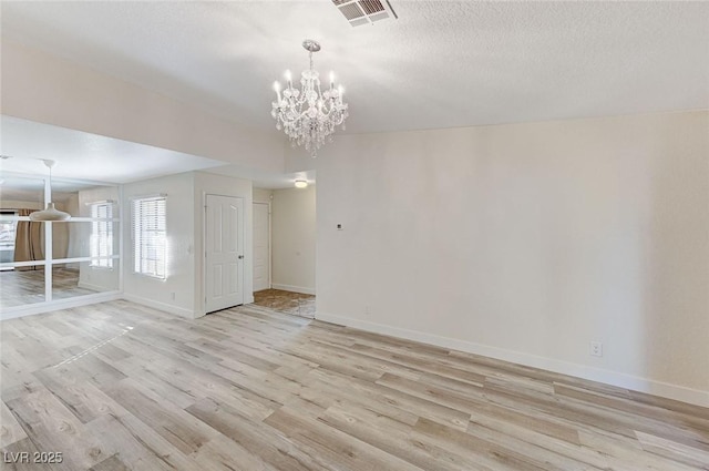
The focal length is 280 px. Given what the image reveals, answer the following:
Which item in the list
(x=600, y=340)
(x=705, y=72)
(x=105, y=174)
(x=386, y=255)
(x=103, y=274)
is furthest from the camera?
(x=103, y=274)

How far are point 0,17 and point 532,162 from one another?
4.62m

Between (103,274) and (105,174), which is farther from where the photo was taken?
(103,274)

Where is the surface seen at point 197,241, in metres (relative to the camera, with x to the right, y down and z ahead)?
(-2.65, 0.09, 4.79)

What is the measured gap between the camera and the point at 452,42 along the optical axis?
6.53 ft

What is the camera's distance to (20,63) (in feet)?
7.38

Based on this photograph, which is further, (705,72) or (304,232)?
(304,232)

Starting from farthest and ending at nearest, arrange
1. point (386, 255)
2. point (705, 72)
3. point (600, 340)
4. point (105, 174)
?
point (105, 174), point (386, 255), point (600, 340), point (705, 72)

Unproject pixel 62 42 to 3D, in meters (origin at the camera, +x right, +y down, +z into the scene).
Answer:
(-2.27, -1.50, 2.20)

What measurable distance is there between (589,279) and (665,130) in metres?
1.57

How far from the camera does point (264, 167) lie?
455 cm

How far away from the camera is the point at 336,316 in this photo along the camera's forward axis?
4457 millimetres

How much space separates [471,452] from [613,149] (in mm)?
3123

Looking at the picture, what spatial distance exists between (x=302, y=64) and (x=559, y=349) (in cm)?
385

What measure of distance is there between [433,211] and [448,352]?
1794mm

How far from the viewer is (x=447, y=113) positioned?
10.5 ft

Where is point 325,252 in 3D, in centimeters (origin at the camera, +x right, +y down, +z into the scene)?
(-47, 27, 454)

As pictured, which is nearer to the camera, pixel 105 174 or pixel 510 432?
pixel 510 432

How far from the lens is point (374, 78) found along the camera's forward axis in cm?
254

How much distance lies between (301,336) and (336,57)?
3363 millimetres

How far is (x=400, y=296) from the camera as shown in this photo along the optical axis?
3.96 metres

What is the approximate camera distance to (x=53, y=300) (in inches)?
203

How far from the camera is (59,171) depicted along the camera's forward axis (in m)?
4.64
